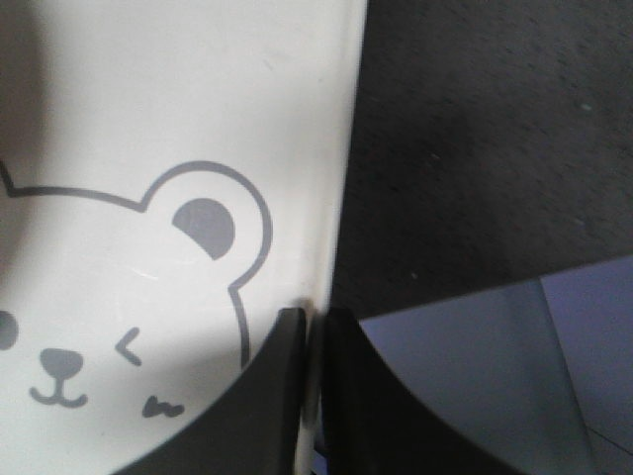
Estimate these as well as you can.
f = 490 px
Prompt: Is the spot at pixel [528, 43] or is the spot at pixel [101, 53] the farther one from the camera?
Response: The spot at pixel [528, 43].

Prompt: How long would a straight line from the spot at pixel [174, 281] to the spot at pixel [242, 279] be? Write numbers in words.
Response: Two centimetres.

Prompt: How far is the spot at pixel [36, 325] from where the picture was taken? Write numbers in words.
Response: Fourteen centimetres.

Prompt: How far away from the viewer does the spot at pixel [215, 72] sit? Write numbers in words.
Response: Fourteen centimetres.

